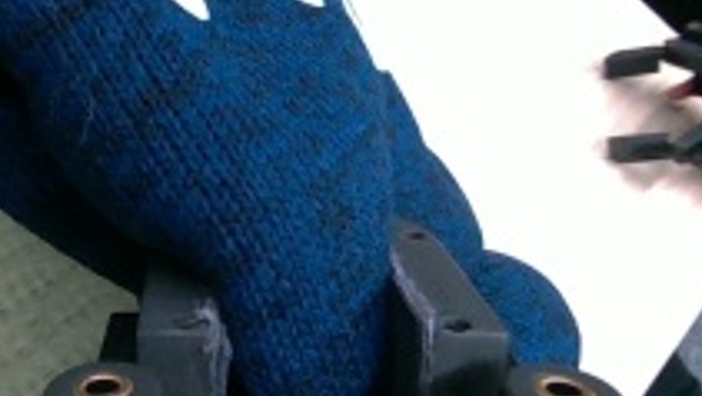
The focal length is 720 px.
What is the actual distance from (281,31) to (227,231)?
0.035 m

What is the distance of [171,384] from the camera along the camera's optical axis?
0.074 metres

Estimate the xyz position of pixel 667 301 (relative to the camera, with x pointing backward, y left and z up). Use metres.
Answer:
(-0.552, -0.219, -0.074)

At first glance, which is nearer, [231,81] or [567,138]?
[231,81]

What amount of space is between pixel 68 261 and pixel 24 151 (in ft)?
1.009

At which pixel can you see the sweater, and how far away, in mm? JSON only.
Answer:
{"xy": [221, 131], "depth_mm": 83}

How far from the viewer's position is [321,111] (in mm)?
97

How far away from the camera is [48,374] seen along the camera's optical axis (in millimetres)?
344

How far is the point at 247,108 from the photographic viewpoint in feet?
0.286

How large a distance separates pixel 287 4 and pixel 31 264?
0.307 meters

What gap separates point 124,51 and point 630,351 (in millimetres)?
499

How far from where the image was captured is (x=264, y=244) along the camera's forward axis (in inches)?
3.28

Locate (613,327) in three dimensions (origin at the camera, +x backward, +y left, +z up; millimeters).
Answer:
(-520, -174, -88)

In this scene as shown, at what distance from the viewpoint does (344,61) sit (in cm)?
11.3

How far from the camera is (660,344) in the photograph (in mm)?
530

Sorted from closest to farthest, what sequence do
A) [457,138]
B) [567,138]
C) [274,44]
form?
1. [274,44]
2. [457,138]
3. [567,138]

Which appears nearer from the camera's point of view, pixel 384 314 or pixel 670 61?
pixel 384 314

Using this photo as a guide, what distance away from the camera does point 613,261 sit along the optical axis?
21.59 inches
